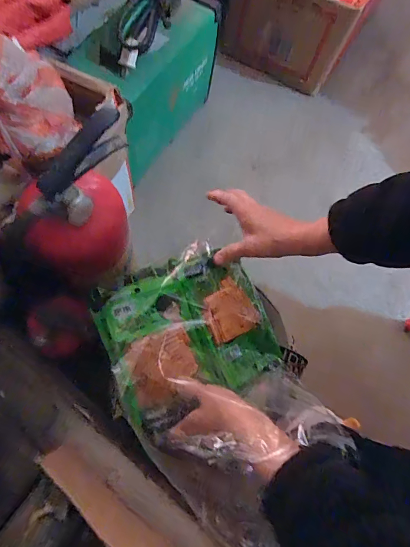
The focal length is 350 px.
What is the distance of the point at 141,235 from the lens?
2.762 ft

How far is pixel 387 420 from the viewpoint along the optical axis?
2.227ft

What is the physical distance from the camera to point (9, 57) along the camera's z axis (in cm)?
37.5

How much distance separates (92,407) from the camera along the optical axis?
0.517 m

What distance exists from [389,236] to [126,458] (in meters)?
0.448

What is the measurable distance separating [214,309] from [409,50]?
3.974 ft

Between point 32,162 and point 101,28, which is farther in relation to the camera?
point 101,28

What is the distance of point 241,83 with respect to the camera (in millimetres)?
946

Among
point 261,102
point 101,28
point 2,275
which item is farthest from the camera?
point 261,102

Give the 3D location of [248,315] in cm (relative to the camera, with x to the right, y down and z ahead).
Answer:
(5.8, 5.6, 48.3)

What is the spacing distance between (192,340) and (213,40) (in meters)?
0.634

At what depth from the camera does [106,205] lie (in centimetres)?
42.6

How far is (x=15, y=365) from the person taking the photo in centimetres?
47.5

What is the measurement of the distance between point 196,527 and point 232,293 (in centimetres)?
32.1

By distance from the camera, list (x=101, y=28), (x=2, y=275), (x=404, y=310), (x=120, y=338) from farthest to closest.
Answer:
1. (x=404, y=310)
2. (x=101, y=28)
3. (x=2, y=275)
4. (x=120, y=338)

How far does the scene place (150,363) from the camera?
1.369ft

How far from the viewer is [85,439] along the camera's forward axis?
0.486 meters

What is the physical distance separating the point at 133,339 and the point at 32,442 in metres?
0.196

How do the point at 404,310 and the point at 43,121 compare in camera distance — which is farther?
the point at 404,310

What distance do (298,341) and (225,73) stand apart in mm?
713

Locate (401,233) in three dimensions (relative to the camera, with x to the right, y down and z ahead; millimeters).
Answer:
(200, -42, 376)

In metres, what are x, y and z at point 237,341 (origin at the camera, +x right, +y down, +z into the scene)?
(0.042, 0.091, 0.475)

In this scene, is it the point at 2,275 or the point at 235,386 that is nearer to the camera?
the point at 235,386
